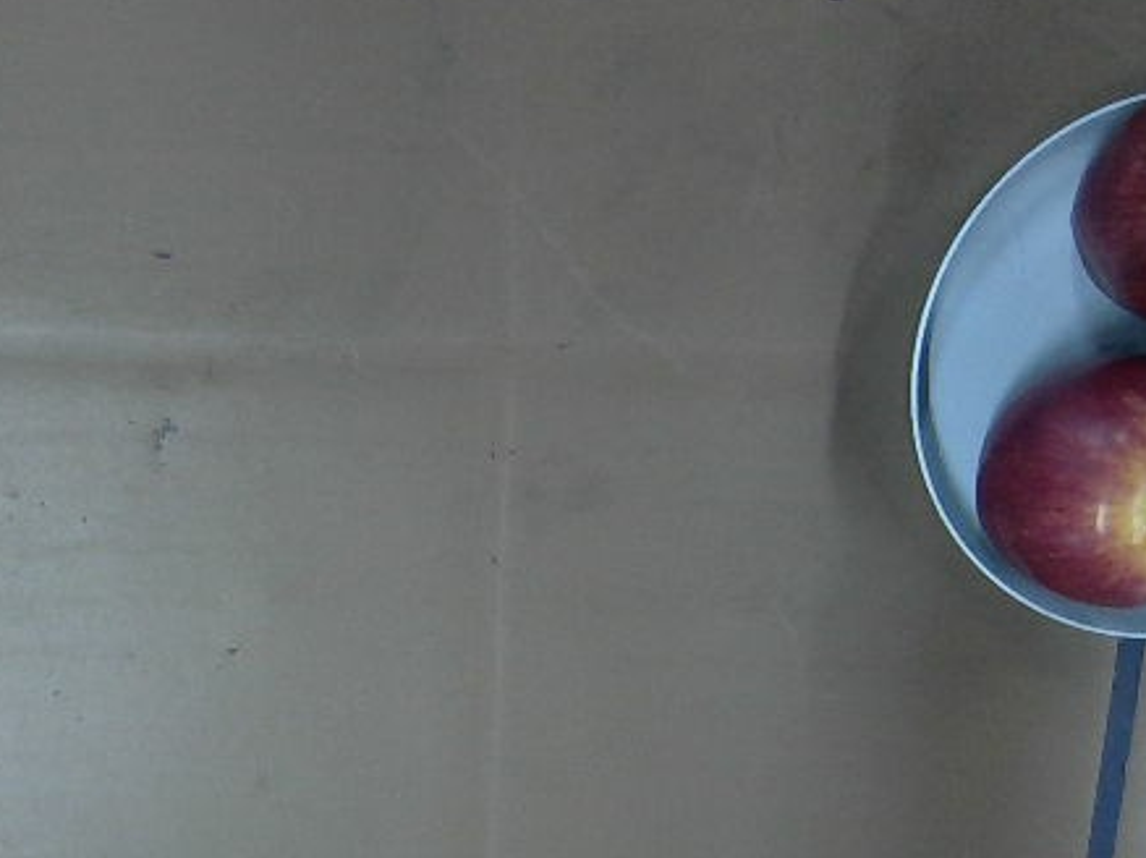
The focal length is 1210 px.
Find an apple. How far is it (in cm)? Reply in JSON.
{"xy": [1108, 480], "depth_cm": 36.1}
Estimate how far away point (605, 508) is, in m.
0.431
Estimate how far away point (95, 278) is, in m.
0.414
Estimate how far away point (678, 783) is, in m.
0.452
